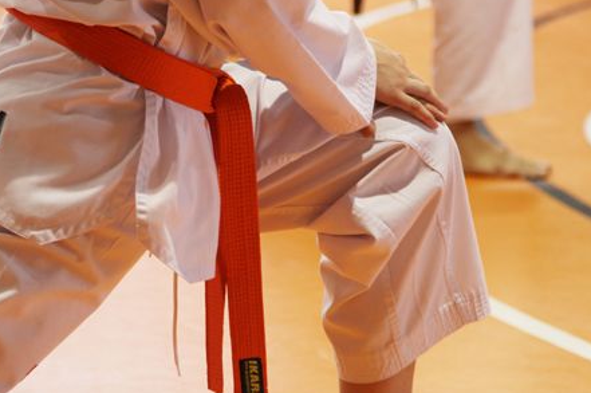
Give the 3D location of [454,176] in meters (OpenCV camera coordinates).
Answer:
(0.18, -0.02, 3.51)

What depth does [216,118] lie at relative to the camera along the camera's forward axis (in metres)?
3.33

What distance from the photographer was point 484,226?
20.9 feet

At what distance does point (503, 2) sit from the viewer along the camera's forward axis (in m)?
6.97

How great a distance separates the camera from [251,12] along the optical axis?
3138mm

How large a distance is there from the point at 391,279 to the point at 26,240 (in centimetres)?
50

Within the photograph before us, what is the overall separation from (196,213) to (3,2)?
12.2 inches

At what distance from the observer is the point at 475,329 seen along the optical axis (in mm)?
5189

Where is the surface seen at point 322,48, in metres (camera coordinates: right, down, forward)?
(0.03, -0.16, 3.32)

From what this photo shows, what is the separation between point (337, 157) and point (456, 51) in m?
3.51

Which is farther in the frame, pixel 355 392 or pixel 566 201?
pixel 566 201

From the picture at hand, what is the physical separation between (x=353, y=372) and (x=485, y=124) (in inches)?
179

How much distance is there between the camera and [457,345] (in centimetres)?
507

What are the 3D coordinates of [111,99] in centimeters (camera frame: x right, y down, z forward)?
(-19, -10, 320)

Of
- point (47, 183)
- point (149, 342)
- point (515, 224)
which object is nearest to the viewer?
point (47, 183)

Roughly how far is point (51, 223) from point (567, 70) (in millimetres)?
6302

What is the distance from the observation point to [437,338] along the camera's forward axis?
3493mm

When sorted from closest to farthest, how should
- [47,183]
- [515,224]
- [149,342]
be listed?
[47,183]
[149,342]
[515,224]

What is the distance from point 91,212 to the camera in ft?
10.4

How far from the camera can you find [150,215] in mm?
3143

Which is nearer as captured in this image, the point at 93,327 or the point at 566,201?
the point at 93,327

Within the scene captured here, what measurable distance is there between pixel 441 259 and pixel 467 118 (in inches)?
140

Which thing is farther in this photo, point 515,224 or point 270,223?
point 515,224
